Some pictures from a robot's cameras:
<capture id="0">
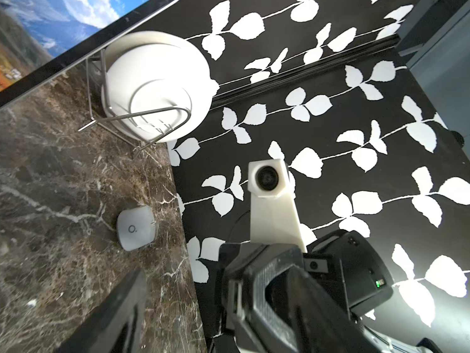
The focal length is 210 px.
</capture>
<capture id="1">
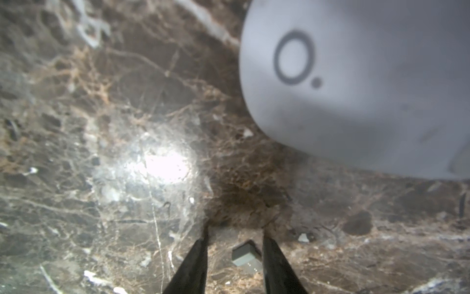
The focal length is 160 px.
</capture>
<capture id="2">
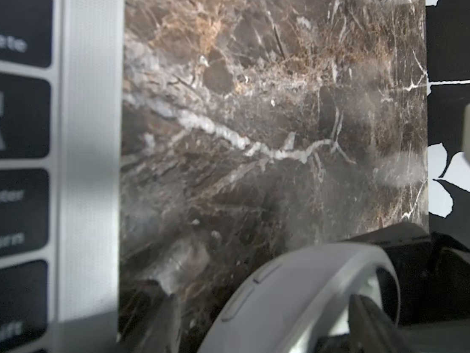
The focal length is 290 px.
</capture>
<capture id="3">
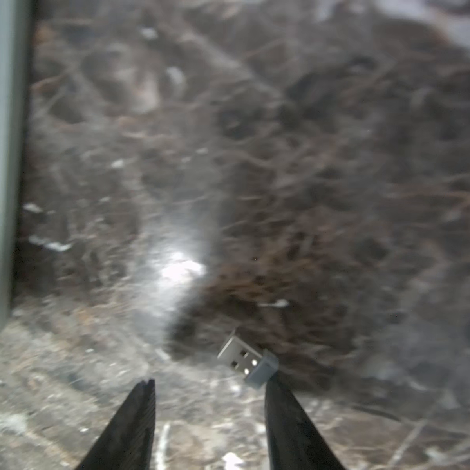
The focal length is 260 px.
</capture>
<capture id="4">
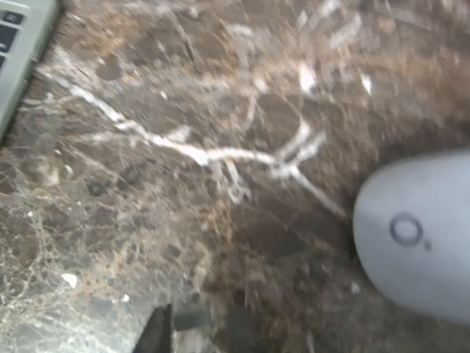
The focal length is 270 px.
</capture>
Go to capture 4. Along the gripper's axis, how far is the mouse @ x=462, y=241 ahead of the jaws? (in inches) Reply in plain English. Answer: Roughly 0.5 in.
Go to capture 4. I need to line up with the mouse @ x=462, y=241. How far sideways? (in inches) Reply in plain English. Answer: Estimate: 3.8 in to the right.
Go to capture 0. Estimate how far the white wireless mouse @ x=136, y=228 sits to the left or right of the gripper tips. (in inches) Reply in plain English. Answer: Something like 5.1 in to the left.
